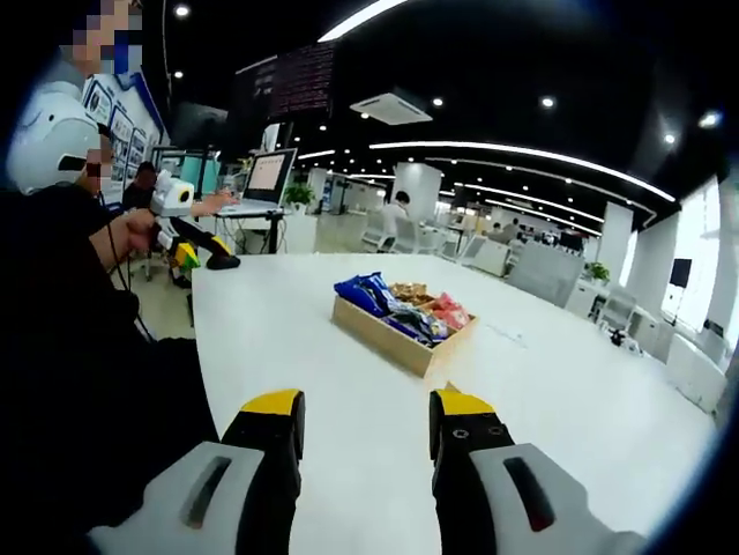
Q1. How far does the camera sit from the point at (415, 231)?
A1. ~2941 millimetres

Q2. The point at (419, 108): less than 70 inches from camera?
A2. no

